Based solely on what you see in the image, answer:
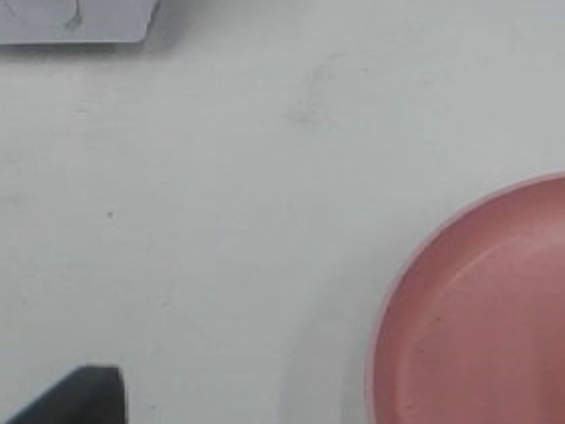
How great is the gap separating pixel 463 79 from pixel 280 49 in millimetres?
101

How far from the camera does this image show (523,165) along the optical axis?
18.61 inches

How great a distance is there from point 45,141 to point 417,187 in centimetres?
18.6

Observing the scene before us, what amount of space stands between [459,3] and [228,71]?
0.137 metres

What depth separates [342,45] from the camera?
0.542 m

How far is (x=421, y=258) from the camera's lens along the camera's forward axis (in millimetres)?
407

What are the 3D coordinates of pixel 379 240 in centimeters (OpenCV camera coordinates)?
(4.3, 1.3, 45.2)

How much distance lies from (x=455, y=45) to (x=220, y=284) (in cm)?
19.2

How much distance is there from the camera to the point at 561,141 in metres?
0.481

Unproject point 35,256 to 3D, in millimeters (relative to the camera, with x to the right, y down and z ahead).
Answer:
(-109, 19, 467)

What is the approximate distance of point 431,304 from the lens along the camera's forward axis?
411 millimetres

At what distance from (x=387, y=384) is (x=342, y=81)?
0.194 meters

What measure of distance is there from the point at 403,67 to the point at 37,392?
0.243 m

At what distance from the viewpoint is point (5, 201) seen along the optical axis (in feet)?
1.609

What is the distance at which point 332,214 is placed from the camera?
1.527 feet

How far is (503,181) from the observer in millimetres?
468

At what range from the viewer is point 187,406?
408 mm

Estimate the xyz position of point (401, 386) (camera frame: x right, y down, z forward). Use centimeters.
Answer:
(4.6, 6.8, 39.0)
